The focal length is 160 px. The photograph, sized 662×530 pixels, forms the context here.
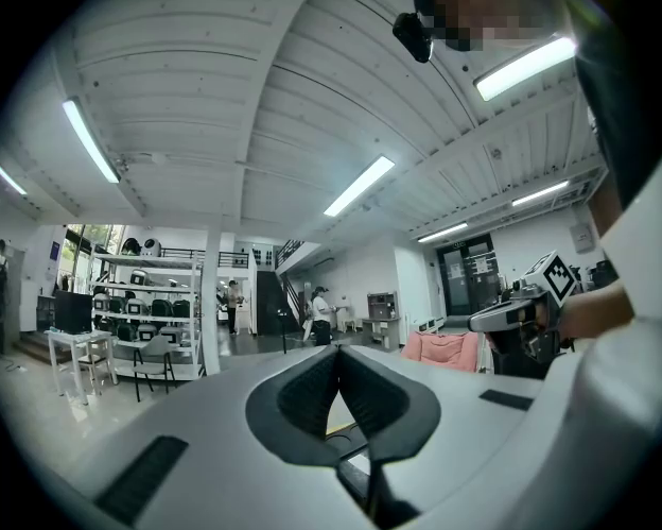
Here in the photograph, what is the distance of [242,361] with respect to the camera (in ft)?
8.461

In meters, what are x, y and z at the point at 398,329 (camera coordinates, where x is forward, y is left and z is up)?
(3.567, -1.631, -1.582)

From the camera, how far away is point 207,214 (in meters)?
2.663

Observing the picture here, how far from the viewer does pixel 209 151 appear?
143.7 centimetres

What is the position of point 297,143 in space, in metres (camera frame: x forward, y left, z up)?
(1.577, 0.393, 1.393)

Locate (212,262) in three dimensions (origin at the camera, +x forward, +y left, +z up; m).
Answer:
(2.586, 2.171, 0.039)

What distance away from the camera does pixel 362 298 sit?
175.02 inches

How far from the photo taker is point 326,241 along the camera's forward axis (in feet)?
13.119

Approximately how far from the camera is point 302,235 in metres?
3.711

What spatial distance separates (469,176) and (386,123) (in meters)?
1.835

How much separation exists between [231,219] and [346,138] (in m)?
2.624

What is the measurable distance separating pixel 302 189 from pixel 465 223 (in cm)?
331.2

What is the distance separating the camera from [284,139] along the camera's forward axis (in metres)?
1.502

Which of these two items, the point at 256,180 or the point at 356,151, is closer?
the point at 356,151

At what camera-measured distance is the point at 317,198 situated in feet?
8.708

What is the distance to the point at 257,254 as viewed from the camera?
6.638 meters

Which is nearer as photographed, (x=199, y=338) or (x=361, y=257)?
(x=199, y=338)

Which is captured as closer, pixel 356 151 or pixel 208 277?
pixel 356 151

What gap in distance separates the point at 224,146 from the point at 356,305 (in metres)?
4.529

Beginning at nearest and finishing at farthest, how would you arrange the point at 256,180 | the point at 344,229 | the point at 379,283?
the point at 256,180, the point at 344,229, the point at 379,283

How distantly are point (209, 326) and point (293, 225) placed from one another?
2637mm

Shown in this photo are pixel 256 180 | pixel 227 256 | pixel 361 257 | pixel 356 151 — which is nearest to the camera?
pixel 356 151

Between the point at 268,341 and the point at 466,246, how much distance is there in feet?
21.740
